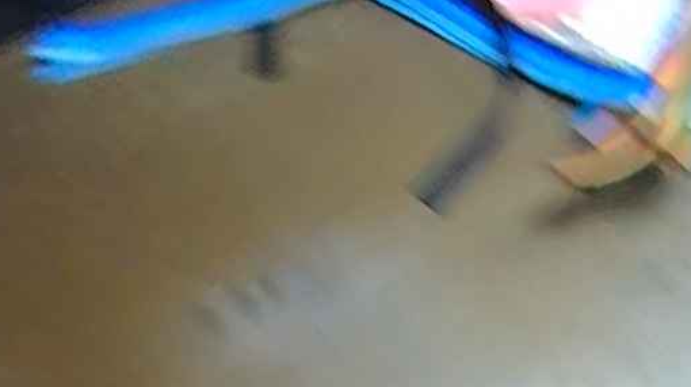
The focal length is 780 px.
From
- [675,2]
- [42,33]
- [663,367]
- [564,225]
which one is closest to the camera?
[663,367]

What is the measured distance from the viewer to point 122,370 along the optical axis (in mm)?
340

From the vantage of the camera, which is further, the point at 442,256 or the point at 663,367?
the point at 442,256

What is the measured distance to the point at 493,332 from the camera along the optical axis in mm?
345

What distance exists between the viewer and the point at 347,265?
355mm

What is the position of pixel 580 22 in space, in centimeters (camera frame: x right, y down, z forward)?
(12.8, -9.4, 41.6)

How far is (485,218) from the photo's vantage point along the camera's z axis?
1.194ft

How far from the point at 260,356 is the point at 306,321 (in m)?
0.025

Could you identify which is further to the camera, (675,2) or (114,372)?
(675,2)

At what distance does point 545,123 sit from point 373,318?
0.429 feet

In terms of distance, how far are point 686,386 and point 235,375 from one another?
0.191m

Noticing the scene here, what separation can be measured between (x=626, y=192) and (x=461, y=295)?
92mm

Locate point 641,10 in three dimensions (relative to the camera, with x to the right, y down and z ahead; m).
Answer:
(0.159, -0.098, 0.406)

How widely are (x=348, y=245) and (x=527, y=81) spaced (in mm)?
129

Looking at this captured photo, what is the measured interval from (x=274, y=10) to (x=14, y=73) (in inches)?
5.70

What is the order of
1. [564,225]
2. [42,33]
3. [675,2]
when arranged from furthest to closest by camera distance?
[42,33] > [675,2] > [564,225]

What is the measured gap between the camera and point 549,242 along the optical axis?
0.356 m

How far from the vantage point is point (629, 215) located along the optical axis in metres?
0.352

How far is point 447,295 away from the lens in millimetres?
351

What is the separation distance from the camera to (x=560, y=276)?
349 mm

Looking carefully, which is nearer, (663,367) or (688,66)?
(663,367)

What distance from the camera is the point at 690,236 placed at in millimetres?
343

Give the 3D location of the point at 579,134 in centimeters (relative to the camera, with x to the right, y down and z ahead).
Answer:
(11.6, -2.9, 37.7)
